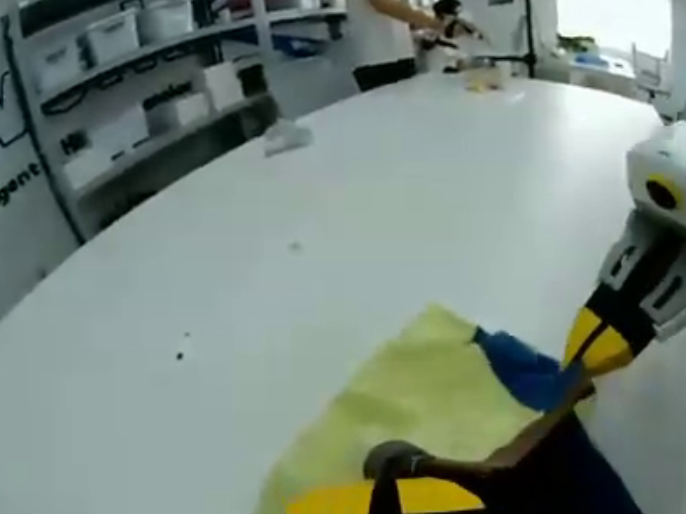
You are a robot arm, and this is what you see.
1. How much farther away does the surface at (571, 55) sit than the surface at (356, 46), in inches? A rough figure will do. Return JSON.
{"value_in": 42}
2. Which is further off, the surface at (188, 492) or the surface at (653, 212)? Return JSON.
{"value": "surface at (188, 492)"}
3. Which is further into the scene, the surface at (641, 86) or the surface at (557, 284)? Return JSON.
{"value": "surface at (641, 86)"}
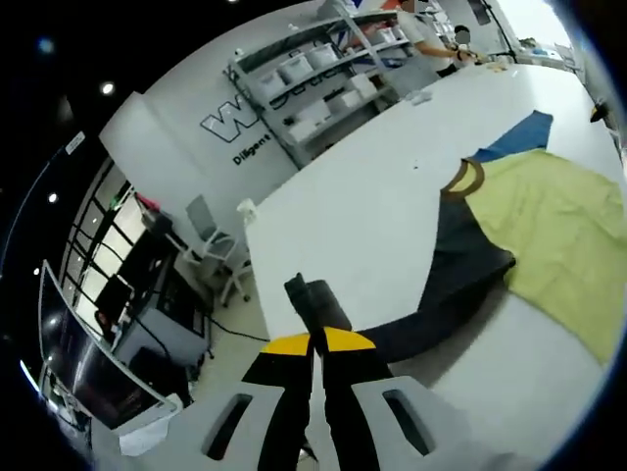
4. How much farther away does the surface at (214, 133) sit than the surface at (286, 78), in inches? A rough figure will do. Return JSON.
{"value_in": 14}
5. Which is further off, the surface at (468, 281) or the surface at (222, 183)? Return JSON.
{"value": "surface at (222, 183)"}
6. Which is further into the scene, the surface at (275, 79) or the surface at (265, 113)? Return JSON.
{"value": "surface at (265, 113)"}
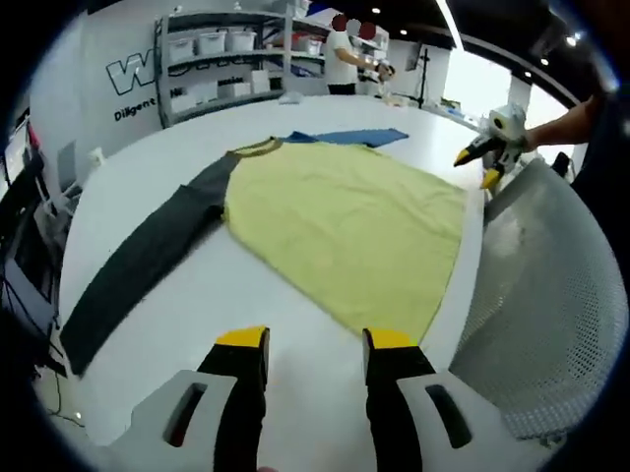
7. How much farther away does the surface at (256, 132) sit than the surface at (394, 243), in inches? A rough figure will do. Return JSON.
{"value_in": 11}
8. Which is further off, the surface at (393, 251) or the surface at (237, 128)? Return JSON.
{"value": "surface at (237, 128)"}
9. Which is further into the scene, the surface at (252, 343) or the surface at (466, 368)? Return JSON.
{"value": "surface at (466, 368)"}
